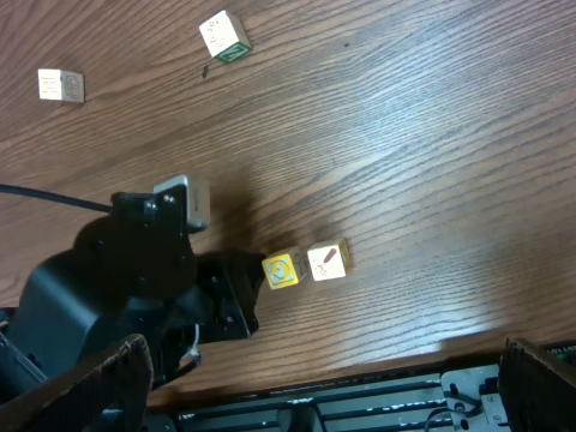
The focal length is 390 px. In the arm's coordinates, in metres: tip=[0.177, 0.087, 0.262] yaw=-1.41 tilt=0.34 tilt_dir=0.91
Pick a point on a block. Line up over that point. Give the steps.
Block: at (60, 83)
Going straight down, the gripper lands at: (395, 201)
Offset right in the picture ≈ -0.345 m
Offset up in the picture ≈ 0.113 m
Picture right, in the arm's axes = (cos(yaw), sin(yaw)) = (cos(-1.41), sin(-1.41)) = (0.160, -0.987)
Picture up, in the arm's axes = (-sin(yaw), cos(yaw)) = (0.987, 0.160)
Move = offset right × picture right + offset up × picture up = -0.345 × (0.160, -0.987) + 0.113 × (0.987, 0.160) = (0.056, 0.359) m
Target = tip + move = (0.177, 0.087) + (0.056, 0.359) = (0.233, 0.446) m
Length of the move = √(0.056² + 0.359²) = 0.363 m
Lined up to begin with (within 0.02 m)? 0.363 ≥ 0.02, so no
